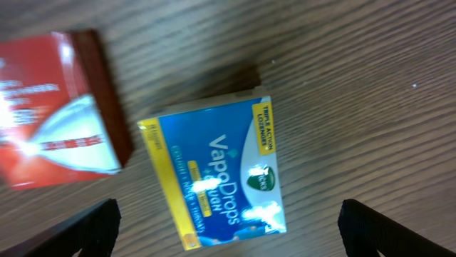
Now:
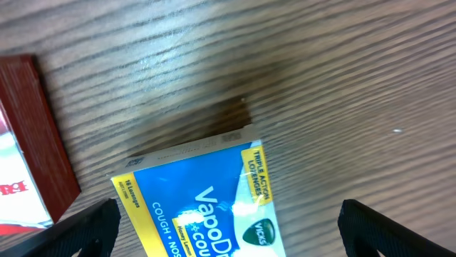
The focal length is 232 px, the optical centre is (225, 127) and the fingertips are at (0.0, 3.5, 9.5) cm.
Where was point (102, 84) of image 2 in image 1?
[151, 53]
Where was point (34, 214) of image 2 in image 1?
[107, 162]
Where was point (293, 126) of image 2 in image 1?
[317, 84]
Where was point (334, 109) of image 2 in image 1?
[356, 67]
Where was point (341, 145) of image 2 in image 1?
[361, 101]
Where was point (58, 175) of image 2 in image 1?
[119, 132]
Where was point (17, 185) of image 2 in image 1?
[95, 137]
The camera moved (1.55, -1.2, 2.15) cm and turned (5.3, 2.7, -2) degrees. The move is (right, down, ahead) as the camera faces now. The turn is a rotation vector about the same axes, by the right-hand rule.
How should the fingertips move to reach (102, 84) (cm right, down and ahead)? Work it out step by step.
In image 1: (151, 53)
Lens distortion: small
Without the rotation = (151, 53) rotated by (-5.3, -2.7, 2) degrees = (143, 72)
Parallax in x = 143 - 102 = 41 px
Pixels from centre = 143 - 225 = -82 px
Depth = (focal length * move right - pixels from centre * move ahead) / parallax = (232 * 1.55 - (-82) * 2.15) / 41 = (359.6 - (-176.3)) / 41 = 535.9 / 41 = 13.1 cm
Right of the camera = (x - centre x) * depth / focal length = (102 - 225) * 13.1 / 232 = -6.9 cm
Down from the camera = (y - centre y) * depth / focal length = (84 - 127) * 13.1 / 232 = -2.4 cm
From the fingertips = (right, down, depth) - fingertips = (-6.9, -2.4, 13.1) - (0.0, 3.5, 9.5) = (-6.9, -5.9, 3.6) cm
Between the fingers? no
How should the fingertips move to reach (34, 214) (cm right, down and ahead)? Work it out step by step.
In image 1: (107, 162)
Lens distortion: small
Without the rotation = (107, 162) rotated by (-5.3, -2.7, 2) degrees = (89, 181)
Parallax in x = 89 - 34 = 55 px
Pixels from centre = 89 - 225 = -136 px
Depth = (focal length * move right - pixels from centre * move ahead) / parallax = (232 * 1.55 - (-136) * 2.15) / 55 = (359.6 - (-292.4)) / 55 = 652 / 55 = 11.9 cm
Right of the camera ~ -10.0 cm
Down from the camera ~ 4.5 cm
From the fingertips = (right, down, depth) - fingertips = (-10.0, 4.5, 11.9) - (0.0, 3.5, 9.5) = (-10.0, 1.0, 2.4) cm
Between the fingers? no
